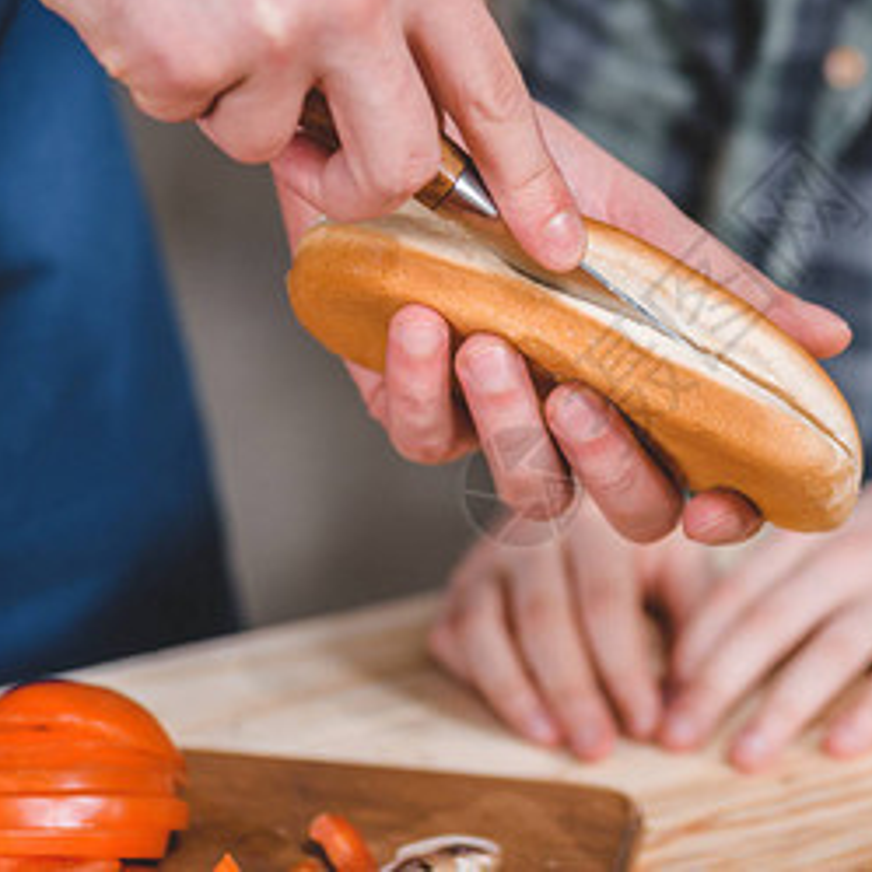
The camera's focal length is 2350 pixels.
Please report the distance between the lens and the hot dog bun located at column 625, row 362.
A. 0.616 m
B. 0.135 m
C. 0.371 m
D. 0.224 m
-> A. 0.616 m
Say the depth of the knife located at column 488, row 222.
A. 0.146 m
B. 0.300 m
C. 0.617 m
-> C. 0.617 m
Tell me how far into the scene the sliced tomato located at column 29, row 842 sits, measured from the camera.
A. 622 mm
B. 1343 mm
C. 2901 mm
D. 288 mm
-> A. 622 mm
